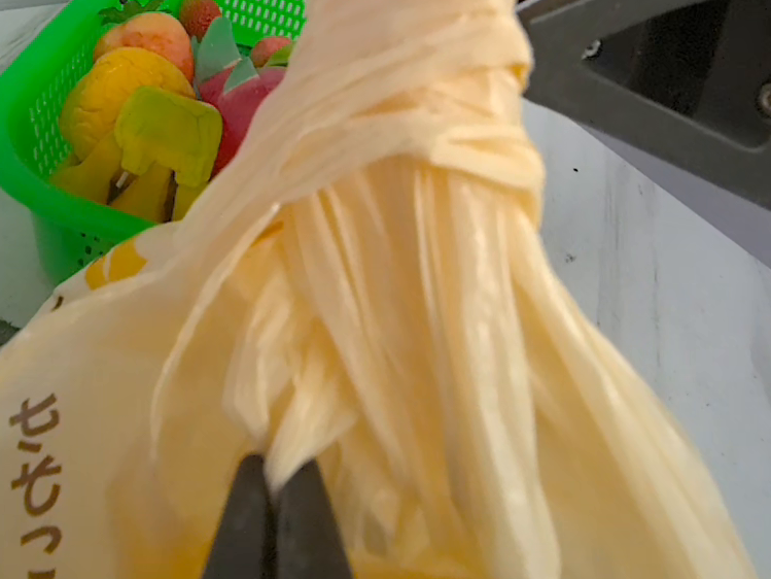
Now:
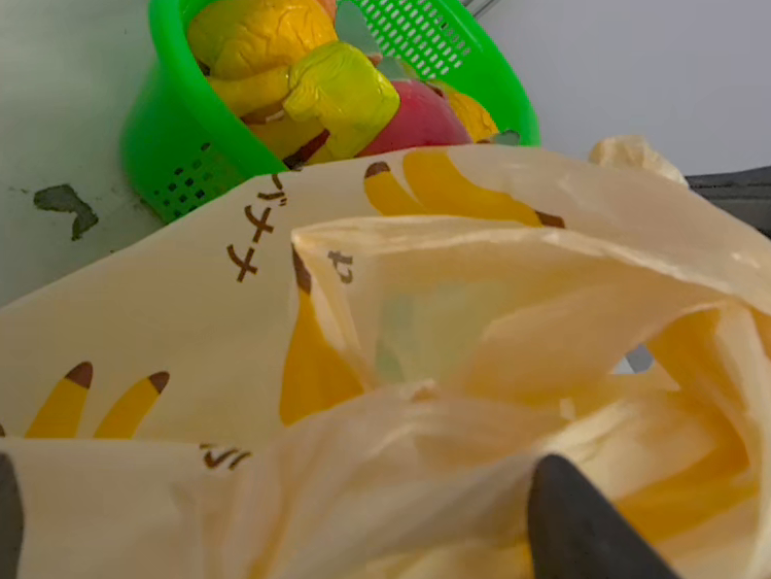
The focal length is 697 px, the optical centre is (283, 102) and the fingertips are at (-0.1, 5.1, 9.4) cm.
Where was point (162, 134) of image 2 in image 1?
[59, 236]
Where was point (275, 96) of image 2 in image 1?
[114, 161]
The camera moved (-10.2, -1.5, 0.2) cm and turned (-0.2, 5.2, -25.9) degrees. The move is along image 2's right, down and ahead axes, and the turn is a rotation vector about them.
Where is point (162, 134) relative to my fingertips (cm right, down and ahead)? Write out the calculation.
Match in image 1: (59, 236)
Lens distortion: small
With the camera's turn undone = (59, 236) rotated by (0.2, -5.2, 25.9) degrees = (-48, 109)
Parallax in x = -48 − 162 = -210 px
Pixels from centre = -48 − 283 = -331 px
Depth = (focal length × move right − pixels from centre × move ahead) ÷ parallax = (697 × (-10.2) − (-331) × 0.2) ÷ (-210) = (-7109.4 − (-66.2)) ÷ (-210) = -7043.2 ÷ (-210) = 33.5 cm
Right of the camera = (x − centre x) × depth ÷ focal length = (162 − 283) × 33.5 ÷ 697 = -5.8 cm
Down from the camera = (y − centre y) × depth ÷ focal length = (134 − 102) × 33.5 ÷ 697 = 1.5 cm
Offset = (right, down, depth) − fingertips = (-5.8, 1.5, 33.5) − (-0.1, 5.1, 9.4) = (-5.7, -3.6, 24.1) cm
Between the fingers? no
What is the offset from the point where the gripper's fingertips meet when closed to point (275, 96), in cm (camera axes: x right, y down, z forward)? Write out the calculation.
Match in image 1: (114, 161)
Lens distortion: small
With the camera's turn undone = (114, 161) rotated by (0.2, -5.2, 25.9) degrees = (39, 64)
Parallax in x = 39 − 275 = -236 px
Pixels from centre = 39 − 283 = -244 px
Depth = (focal length × move right − pixels from centre × move ahead) ÷ parallax = (697 × (-10.2) − (-244) × 0.2) ÷ (-236) = (-7109.4 − (-48.8)) ÷ (-236) = -7060.6 ÷ (-236) = 29.9 cm
Right of the camera = (x − centre x) × depth ÷ focal length = (275 − 283) × 29.9 ÷ 697 = -0.3 cm
Down from the camera = (y − centre y) × depth ÷ focal length = (96 − 102) × 29.9 ÷ 697 = -0.3 cm
Offset = (right, down, depth) − fingertips = (-0.3, -0.3, 29.9) − (-0.1, 5.1, 9.4) = (-0.2, -5.4, 20.5) cm
Between the fingers? no
